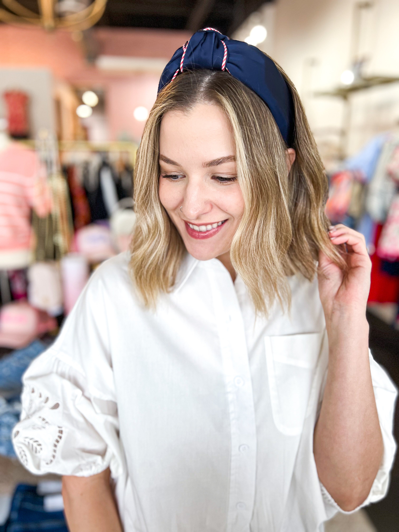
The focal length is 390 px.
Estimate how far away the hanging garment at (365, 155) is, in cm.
223.0
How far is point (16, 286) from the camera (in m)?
3.074
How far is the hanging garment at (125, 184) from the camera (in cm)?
354.7
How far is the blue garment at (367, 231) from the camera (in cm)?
237.1
